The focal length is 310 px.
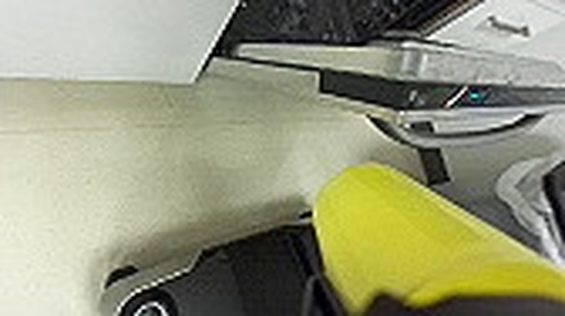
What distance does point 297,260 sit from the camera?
75.4 cm

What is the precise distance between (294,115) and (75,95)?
0.700 metres

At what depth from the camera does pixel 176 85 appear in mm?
968

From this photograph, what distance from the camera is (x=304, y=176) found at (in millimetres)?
1133

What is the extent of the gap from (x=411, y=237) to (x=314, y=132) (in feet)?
3.566

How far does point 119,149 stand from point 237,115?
380mm

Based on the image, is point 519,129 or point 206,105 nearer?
point 519,129

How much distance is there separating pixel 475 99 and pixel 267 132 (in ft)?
2.480

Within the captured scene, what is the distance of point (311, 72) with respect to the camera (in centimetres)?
44.9

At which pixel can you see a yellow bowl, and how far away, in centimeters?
(422, 247), 12.5 centimeters

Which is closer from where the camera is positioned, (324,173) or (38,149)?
(38,149)

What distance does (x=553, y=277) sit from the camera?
4.39 inches

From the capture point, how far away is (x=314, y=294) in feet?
0.415

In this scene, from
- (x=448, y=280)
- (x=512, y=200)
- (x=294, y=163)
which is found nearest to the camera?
(x=448, y=280)

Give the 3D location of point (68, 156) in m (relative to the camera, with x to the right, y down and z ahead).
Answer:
(-0.552, -0.005, 0.788)

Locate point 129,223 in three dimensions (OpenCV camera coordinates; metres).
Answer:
(-0.410, 0.176, 0.817)

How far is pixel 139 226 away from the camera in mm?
827

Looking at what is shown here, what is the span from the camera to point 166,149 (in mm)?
908
